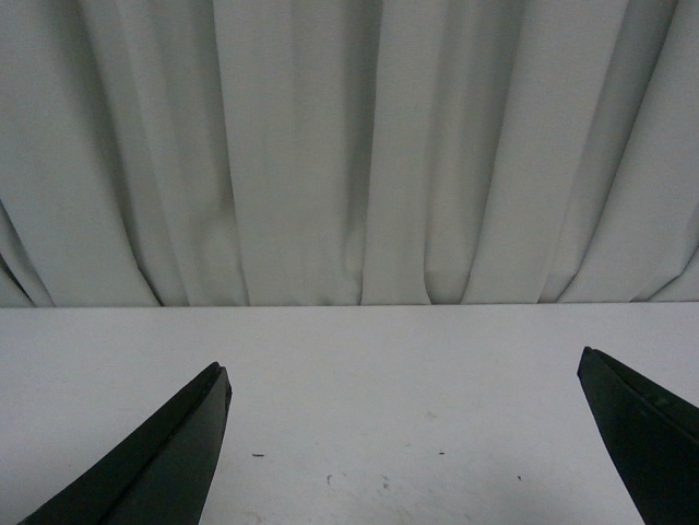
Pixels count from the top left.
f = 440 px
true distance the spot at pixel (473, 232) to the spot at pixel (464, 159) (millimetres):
91
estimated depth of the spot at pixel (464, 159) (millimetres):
449
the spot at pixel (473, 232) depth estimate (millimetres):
499
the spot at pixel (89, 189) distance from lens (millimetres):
450
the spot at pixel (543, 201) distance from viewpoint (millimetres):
453
